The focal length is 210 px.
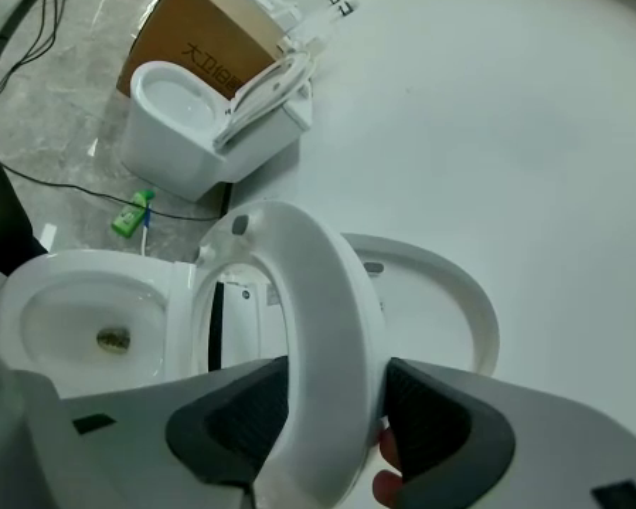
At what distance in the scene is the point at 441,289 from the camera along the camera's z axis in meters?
0.322

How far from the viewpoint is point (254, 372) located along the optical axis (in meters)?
0.080

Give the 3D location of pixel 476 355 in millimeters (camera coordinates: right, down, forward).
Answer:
(243, 158, 260)

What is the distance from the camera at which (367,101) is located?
67.3cm

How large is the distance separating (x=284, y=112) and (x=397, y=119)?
347mm

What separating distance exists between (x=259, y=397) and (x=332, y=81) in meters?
1.226

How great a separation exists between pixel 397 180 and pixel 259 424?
1.781ft

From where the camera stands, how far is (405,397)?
0.240 feet

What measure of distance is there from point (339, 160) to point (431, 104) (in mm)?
334

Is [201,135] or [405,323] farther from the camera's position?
[201,135]

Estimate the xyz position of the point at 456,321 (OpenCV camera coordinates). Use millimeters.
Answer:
(223, 109, 295)

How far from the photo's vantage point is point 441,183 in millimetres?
422

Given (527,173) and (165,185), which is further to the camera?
(165,185)

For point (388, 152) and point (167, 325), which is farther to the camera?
point (388, 152)

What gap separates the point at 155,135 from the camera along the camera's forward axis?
1.989 feet

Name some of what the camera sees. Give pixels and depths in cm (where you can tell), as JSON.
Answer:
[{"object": "toilet seat", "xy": [320, 323]}, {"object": "cardboard box", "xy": [201, 43]}, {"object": "lid", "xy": [446, 312], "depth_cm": 30.7}]

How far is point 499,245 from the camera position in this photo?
1.030 ft

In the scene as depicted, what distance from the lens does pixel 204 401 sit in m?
0.055
